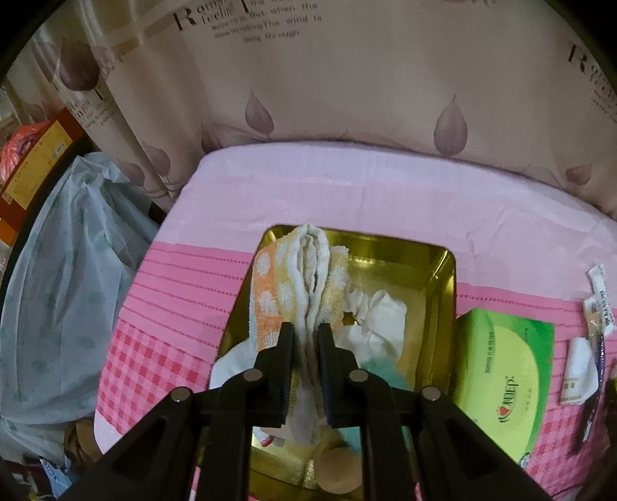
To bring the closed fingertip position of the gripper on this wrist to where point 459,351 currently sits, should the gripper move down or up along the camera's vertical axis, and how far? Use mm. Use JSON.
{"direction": "down", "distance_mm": 28}

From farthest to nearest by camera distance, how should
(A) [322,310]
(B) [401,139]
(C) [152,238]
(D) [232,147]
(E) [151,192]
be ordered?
(C) [152,238] → (E) [151,192] → (D) [232,147] → (B) [401,139] → (A) [322,310]

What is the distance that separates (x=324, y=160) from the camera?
324 millimetres

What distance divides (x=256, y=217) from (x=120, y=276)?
53.9cm

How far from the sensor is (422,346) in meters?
0.187

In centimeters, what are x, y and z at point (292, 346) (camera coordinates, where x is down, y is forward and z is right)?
(3.5, 9.7, -0.5)

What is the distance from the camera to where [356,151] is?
319mm

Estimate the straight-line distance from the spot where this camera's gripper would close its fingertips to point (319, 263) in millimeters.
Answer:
36

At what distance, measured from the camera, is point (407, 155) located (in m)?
0.297

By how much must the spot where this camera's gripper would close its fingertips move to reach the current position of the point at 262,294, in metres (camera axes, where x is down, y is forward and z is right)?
(-0.017, 0.005, -0.024)

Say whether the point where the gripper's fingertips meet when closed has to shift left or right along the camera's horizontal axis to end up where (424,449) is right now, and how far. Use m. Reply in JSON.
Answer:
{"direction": "right", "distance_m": 0.034}

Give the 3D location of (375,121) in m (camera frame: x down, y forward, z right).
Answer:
(-0.197, 0.272, 0.097)

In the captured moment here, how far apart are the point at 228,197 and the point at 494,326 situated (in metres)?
0.352

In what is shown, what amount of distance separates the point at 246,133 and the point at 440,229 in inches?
13.76

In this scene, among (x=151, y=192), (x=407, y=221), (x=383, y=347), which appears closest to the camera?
(x=383, y=347)

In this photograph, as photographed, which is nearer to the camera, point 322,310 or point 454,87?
point 322,310

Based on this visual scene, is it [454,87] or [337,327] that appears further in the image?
[454,87]

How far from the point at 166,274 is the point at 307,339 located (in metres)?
0.261

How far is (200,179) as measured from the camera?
1.231 feet

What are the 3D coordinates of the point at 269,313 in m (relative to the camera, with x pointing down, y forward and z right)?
(0.028, 0.128, -0.019)

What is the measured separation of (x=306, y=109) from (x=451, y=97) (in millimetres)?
204

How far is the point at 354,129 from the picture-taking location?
296 mm

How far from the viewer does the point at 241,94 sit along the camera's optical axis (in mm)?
289

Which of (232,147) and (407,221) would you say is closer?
(407,221)

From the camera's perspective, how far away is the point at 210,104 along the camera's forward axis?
0.321 metres

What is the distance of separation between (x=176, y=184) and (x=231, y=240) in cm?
24.1

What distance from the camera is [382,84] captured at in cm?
22.0
